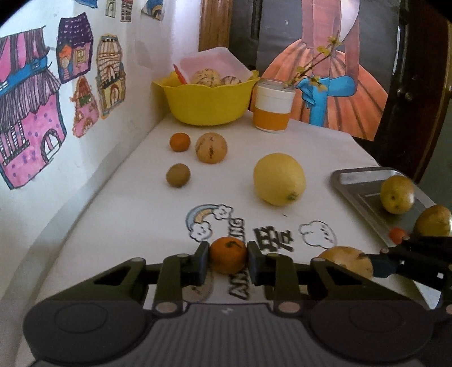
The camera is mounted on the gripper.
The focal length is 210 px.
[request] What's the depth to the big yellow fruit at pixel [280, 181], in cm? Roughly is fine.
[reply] 20 cm
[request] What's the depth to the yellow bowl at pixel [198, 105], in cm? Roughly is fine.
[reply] 34 cm
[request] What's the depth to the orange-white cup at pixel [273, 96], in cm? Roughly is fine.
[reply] 36 cm
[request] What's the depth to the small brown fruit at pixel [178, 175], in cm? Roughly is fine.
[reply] 23 cm
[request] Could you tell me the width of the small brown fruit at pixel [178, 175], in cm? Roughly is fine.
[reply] 3 cm
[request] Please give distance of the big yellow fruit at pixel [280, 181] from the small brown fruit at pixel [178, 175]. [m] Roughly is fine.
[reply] 0.11 m
